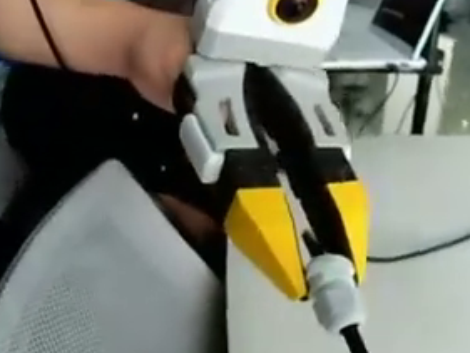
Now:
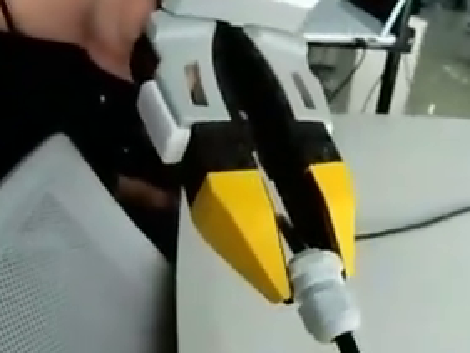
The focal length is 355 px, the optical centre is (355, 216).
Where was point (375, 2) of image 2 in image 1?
[404, 26]
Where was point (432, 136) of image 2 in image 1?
[464, 154]
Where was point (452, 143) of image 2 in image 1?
out of view
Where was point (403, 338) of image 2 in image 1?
[440, 346]
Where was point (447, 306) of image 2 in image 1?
out of view
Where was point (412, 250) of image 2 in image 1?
[447, 264]
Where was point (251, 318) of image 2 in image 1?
[297, 328]
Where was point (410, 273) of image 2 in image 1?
[446, 285]
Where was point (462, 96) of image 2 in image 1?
out of view
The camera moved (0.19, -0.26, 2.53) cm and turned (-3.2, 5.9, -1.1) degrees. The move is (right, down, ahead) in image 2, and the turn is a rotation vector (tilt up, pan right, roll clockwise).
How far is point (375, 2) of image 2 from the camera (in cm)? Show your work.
Same point in image 1: (404, 26)
Lens distortion: too large to triangulate
Estimated depth ≈ 58.9 cm
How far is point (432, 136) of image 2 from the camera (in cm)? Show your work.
Same point in image 1: (464, 154)
Lens distortion: too large to triangulate
Estimated depth ≈ 62.8 cm
